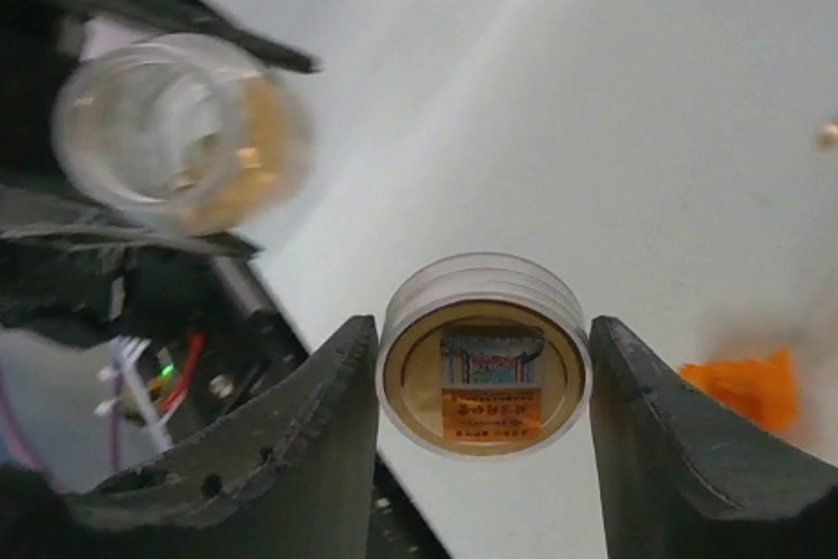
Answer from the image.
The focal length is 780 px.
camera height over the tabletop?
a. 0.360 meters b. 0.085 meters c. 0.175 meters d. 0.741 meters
a
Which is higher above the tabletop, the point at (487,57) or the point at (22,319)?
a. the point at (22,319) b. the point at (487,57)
a
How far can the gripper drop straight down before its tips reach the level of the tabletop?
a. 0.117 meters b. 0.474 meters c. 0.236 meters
c
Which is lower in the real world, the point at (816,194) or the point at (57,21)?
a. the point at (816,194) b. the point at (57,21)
a
